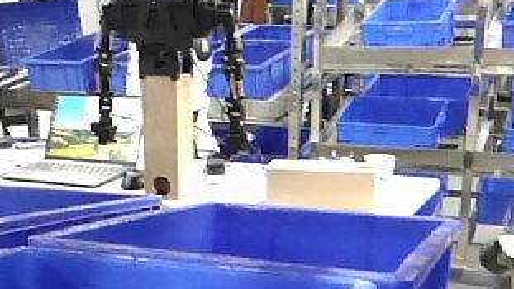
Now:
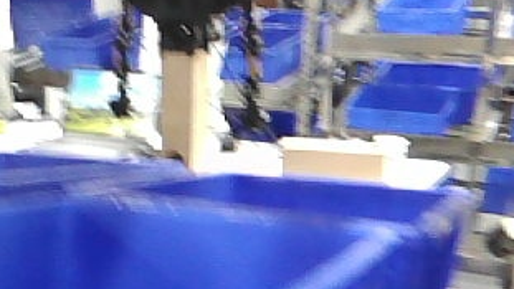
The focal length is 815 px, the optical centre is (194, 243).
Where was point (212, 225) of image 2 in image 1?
[182, 275]
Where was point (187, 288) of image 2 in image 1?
out of view
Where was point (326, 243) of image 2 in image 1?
out of view
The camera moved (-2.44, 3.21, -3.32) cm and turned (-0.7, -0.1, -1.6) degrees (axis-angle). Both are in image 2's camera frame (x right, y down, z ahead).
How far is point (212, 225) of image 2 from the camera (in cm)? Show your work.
In image 1: (182, 275)
Lens distortion: small
With the camera's turn undone = (182, 275) rotated by (0.7, 0.1, 1.6) degrees = (183, 265)
Disparity in y = 265 - 225 = 40 px
Pixels from centre = 265 - 243 = 22 px
Depth = (focal length × move down - pixels from centre × move ahead) / disparity = (815 × 3.21 - 22 × (-3.32)) / 40 = (2616.15 - (-73.04)) / 40 = 2689.19 / 40 = 67.2 cm
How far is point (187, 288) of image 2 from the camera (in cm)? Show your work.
In image 1: out of view, so can't triangulate
Depth ≈ 70.0 cm
